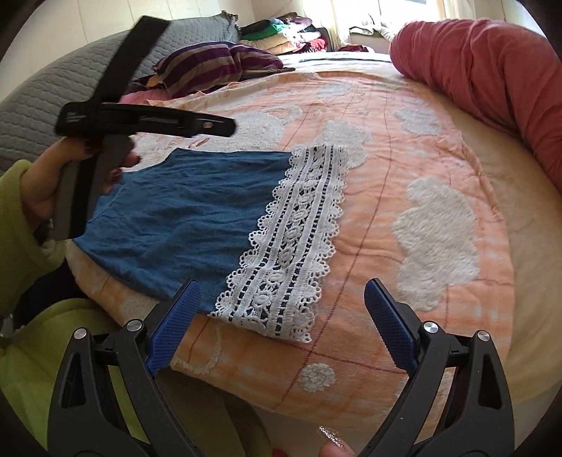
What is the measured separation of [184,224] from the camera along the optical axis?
203 millimetres

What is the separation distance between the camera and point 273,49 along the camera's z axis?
1.43 meters

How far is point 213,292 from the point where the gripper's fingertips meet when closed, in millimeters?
55

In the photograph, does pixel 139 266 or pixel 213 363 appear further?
pixel 139 266

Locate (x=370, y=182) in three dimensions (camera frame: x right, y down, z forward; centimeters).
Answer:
(9.3, -4.4, 20.8)

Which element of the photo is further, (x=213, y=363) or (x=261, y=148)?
(x=261, y=148)

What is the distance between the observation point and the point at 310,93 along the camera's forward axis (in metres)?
0.49

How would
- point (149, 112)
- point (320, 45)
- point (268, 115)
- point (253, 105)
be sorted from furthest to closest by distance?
point (320, 45)
point (253, 105)
point (268, 115)
point (149, 112)

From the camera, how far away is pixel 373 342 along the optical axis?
0.11 m

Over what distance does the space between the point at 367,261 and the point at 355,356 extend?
6.8 centimetres

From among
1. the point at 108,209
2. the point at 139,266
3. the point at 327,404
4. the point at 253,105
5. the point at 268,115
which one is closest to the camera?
the point at 327,404

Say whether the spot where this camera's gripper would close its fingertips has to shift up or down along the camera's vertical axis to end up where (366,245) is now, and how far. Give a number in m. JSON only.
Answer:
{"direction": "up", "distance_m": 0.021}

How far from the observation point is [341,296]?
134mm

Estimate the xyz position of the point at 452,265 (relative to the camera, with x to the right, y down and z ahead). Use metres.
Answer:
(0.133, 0.031, 0.126)

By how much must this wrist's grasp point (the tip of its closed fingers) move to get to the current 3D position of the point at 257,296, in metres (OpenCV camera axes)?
(-0.016, 0.009, 0.001)

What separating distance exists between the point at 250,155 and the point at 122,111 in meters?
0.19

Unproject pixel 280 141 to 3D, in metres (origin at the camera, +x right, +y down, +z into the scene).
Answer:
(0.000, -0.135, 0.331)

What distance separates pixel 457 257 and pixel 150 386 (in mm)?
199

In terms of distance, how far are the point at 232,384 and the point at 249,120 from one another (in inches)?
17.70

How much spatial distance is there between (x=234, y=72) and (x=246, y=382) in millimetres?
995

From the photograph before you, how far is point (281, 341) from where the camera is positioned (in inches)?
4.95

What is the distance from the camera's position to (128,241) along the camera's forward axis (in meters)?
0.21

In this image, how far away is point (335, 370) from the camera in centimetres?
10.6

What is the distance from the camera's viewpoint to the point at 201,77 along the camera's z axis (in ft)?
2.23

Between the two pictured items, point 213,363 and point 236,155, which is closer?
point 213,363

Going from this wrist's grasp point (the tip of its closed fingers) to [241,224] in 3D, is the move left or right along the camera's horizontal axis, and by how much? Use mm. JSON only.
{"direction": "left", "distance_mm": 35}

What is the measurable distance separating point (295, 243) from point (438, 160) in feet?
0.75
